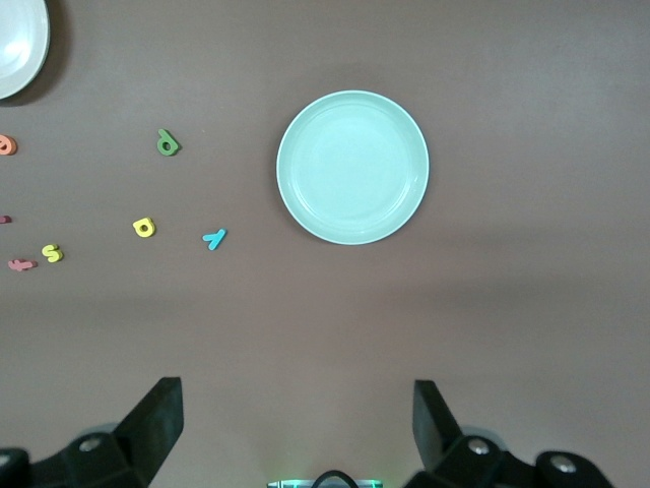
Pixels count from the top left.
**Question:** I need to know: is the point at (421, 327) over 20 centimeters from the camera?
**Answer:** yep

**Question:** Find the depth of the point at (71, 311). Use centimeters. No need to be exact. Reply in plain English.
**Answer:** The camera is 59 centimeters from the point at (71, 311).

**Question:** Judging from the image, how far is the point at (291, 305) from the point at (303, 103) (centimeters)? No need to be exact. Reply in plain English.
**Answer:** About 29 centimeters apart.

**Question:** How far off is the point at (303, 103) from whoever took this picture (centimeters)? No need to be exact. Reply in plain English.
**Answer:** Approximately 51 centimeters.

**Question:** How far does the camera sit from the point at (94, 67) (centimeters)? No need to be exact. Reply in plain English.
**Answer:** 50 centimeters.

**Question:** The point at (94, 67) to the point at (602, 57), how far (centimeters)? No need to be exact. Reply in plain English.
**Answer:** Straight line: 65 centimeters.

